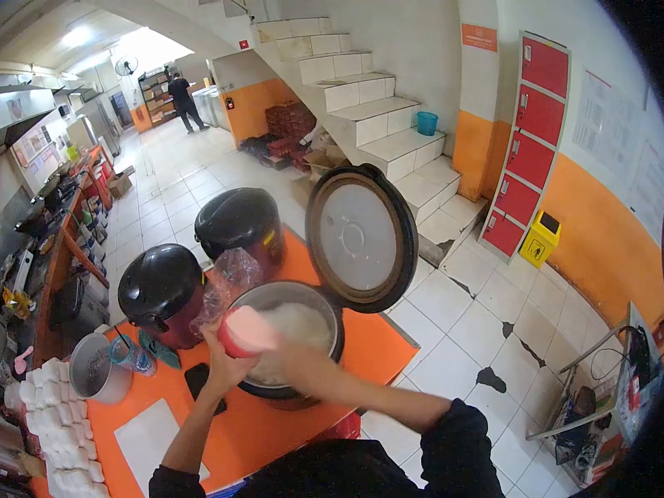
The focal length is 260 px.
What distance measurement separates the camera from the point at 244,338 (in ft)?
1.214

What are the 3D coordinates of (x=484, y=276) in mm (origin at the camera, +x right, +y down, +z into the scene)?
(1256, 218, 1805)

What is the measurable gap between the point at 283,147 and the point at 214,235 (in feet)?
8.882

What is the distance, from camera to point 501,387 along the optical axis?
1171 mm

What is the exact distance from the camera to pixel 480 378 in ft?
4.168

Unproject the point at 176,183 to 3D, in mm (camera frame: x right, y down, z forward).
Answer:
(-2237, -972, 3140)

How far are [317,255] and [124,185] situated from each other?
4.482m

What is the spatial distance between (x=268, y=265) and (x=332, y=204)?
31.8cm

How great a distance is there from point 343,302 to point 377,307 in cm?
8.6

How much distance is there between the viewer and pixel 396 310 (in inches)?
65.80

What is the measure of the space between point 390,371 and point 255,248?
1.713 feet

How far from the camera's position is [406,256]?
36.8 cm

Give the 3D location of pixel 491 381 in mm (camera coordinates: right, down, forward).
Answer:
(1045, 817, 1217)

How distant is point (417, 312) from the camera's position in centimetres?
165.5

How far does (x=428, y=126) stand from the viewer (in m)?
2.079

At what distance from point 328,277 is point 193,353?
0.466 meters

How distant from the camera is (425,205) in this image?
1.843 m

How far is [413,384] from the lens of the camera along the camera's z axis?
49.81 inches
